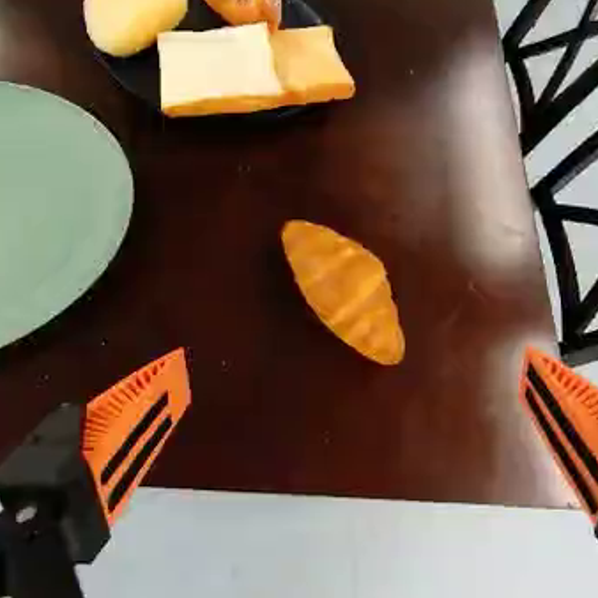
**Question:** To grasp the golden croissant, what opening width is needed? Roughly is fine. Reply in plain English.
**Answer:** Best guess: 66 mm.

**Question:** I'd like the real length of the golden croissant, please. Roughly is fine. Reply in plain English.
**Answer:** Somewhere around 139 mm.

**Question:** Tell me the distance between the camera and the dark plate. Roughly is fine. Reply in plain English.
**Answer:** It's 409 mm away.

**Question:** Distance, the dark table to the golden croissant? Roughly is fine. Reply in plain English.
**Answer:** They're about 140 mm apart.

